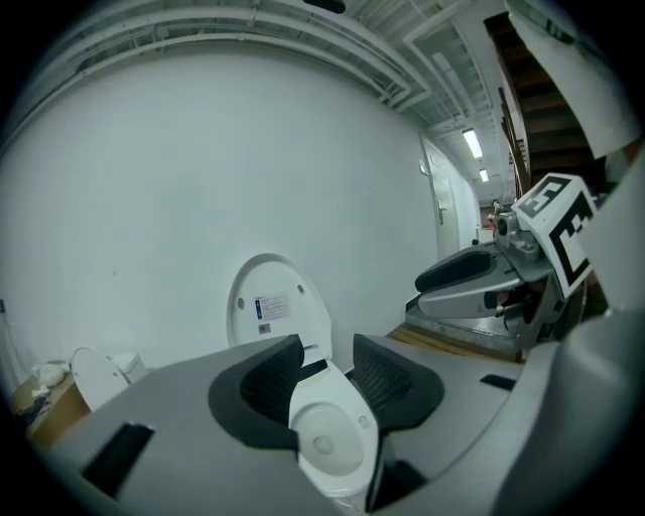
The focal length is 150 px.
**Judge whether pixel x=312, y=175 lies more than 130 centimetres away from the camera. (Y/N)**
N

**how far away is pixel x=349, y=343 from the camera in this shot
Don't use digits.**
Ninety-six centimetres

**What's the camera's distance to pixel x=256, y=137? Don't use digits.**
Sixty-four centimetres

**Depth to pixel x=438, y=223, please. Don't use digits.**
One hundred seventy centimetres

